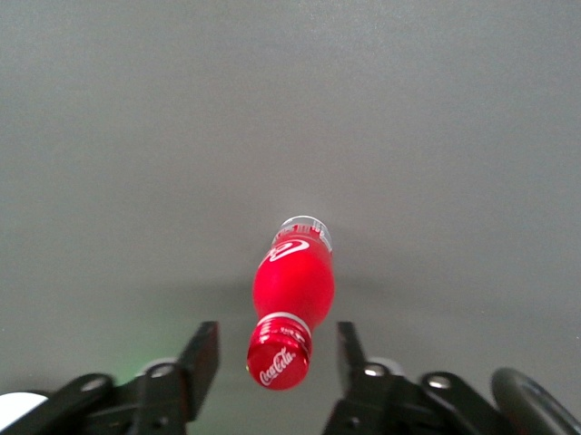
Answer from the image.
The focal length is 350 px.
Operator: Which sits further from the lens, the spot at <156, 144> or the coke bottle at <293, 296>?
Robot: The spot at <156, 144> is more distant.
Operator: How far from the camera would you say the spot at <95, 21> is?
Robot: The camera is 11.8 inches from the spot at <95, 21>.
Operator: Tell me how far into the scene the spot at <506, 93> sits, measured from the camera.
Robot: Roughly 11.6 inches.
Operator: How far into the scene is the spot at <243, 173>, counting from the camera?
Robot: 12.6 inches or so.
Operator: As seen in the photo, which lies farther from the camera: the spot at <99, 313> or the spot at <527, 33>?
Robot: Probably the spot at <99, 313>.
